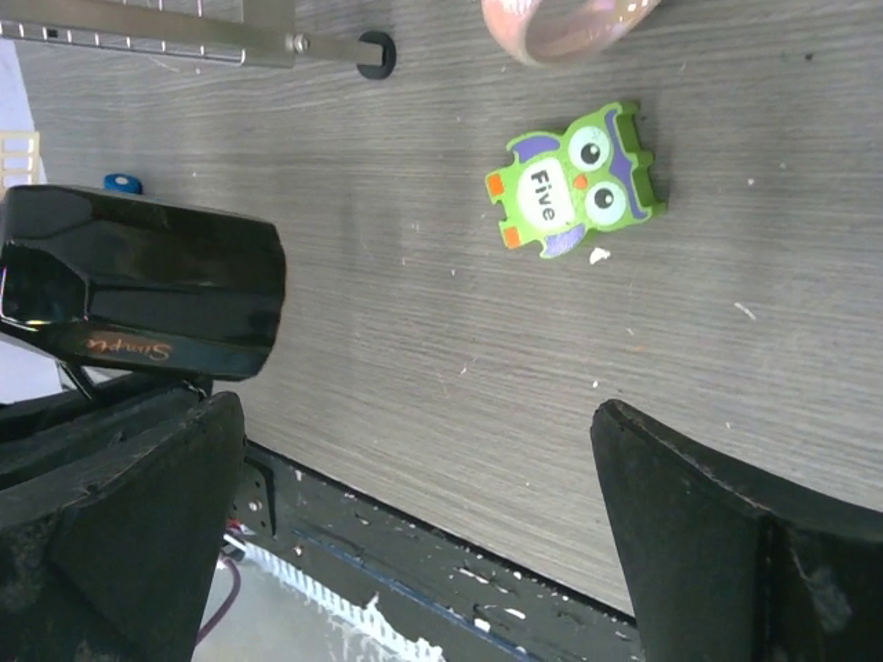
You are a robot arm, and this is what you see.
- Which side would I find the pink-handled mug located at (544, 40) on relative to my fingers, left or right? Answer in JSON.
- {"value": "right"}
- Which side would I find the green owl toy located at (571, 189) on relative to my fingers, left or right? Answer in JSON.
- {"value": "right"}
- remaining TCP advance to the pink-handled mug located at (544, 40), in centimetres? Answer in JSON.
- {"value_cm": 10.1}
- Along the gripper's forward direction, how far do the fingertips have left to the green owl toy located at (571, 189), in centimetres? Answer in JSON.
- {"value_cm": 12.7}
